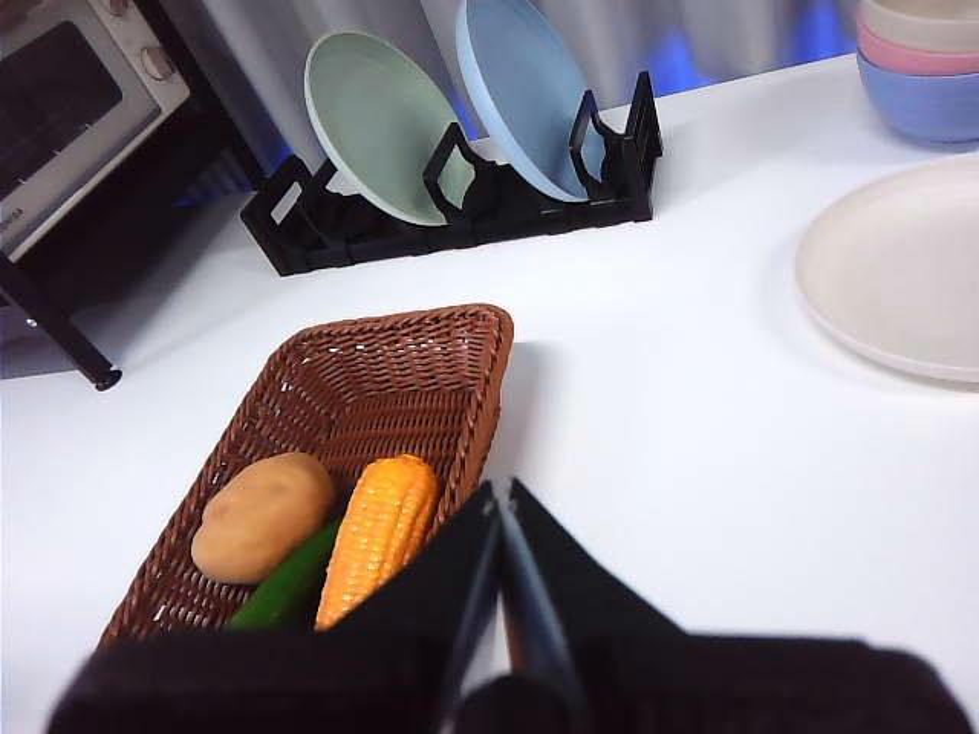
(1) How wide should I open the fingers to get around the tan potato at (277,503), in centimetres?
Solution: 5.5 cm
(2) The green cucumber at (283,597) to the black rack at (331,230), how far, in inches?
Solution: 17.8 in
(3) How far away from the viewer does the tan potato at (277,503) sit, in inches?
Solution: 15.9 in
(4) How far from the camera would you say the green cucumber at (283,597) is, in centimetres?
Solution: 37.3 cm
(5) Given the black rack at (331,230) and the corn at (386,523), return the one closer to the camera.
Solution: the corn
